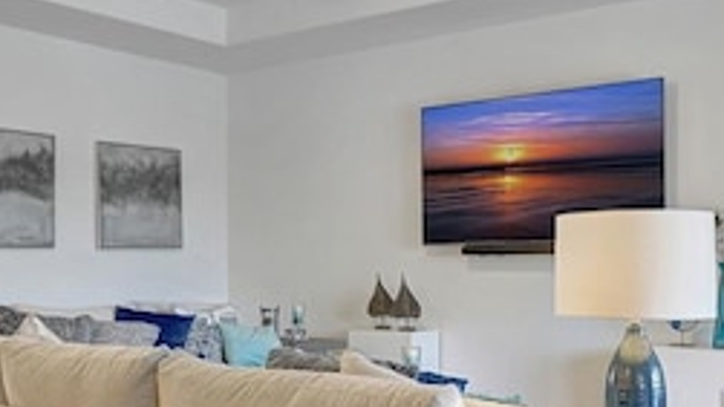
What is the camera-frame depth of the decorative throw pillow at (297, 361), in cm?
294.9
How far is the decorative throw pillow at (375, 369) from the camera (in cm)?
257.3
